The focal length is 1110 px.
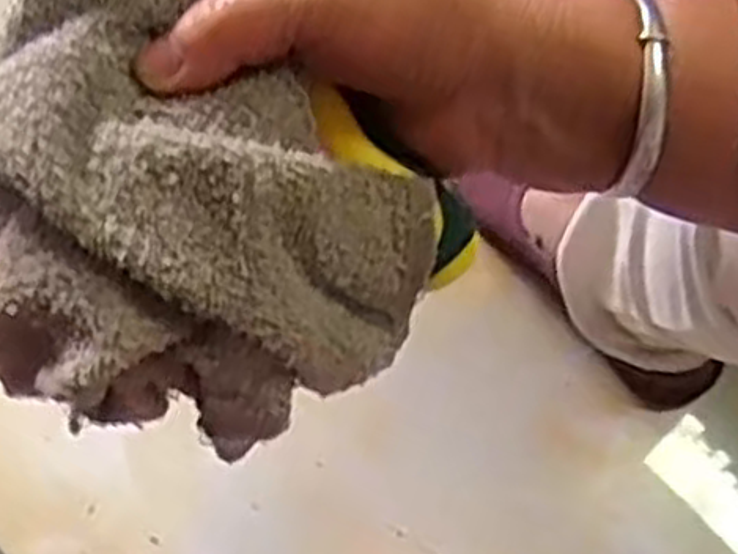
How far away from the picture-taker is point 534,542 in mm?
736

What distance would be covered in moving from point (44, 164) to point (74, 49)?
0.031 meters

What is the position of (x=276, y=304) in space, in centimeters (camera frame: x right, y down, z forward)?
(-2.3, 0.7, 27.2)

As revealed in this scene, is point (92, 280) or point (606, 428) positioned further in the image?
point (606, 428)

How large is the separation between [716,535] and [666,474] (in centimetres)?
4.8

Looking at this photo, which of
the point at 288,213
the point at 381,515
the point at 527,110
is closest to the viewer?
the point at 288,213

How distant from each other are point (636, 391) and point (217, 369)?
517 mm

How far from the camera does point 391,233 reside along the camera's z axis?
0.287 metres

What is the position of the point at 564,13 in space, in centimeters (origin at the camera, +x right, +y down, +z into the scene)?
(5.1, -6.9, 29.2)

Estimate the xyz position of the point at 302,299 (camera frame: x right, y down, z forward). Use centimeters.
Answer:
(-1.7, 0.6, 28.0)

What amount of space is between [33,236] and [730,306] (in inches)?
10.39

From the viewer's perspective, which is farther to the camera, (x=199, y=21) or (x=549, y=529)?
(x=549, y=529)

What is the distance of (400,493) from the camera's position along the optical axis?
28.86 inches

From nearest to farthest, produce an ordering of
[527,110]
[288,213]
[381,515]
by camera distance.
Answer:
[288,213] → [527,110] → [381,515]

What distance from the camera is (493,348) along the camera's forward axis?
747mm

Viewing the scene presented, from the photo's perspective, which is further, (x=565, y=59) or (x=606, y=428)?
(x=606, y=428)

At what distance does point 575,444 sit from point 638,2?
0.492 metres

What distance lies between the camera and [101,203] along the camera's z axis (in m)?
0.265

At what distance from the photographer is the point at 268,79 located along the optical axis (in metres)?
0.284

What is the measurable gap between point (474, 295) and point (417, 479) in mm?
126

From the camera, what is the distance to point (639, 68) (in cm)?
29.3

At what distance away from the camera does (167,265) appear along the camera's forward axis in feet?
0.862

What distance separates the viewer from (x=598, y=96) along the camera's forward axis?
11.58 inches
